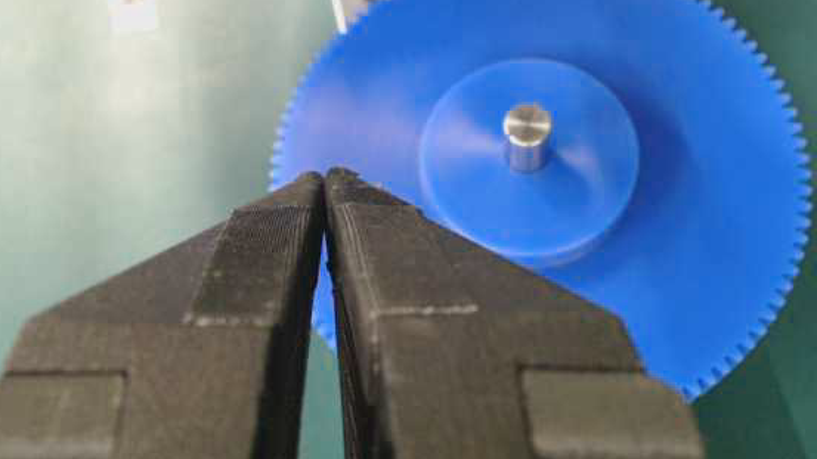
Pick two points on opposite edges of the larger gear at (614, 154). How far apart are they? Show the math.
Real size ~ 14.3 cm
Opposite edges: (358, 23), (802, 251)
Size in the image = sqrt((802 - 358)**2 + (251 - 23)**2) = 499 px
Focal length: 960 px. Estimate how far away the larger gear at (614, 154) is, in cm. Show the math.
Distance = focal length * real size / size in the image = 960 * 14.3 / 499 = 27.5 cm
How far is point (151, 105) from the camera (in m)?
0.369
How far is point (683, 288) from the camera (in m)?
0.255
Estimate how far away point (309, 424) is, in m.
0.309
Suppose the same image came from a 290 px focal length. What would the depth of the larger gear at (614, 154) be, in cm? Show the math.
Distance = focal length * real size / size in the image = 290 * 14.3 / 499 = 8.3 cm
